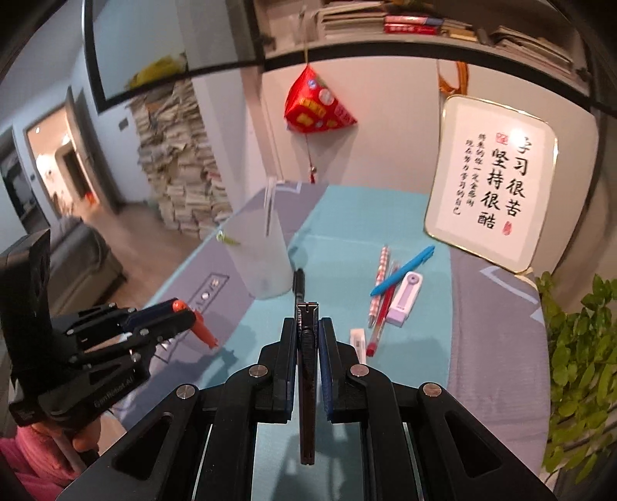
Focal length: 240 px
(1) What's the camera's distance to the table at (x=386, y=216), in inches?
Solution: Approx. 15.8 inches.
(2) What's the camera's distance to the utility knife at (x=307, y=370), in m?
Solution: Approx. 0.106 meters.
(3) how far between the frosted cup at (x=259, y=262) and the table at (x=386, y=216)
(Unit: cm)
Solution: Approx. 25.0 centimeters.
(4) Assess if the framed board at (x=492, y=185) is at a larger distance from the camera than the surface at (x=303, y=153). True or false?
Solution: False.
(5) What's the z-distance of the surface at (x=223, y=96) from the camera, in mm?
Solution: Approx. 592 millimeters.
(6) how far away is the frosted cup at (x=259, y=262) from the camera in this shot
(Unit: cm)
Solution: Approx. 26.6 centimeters.
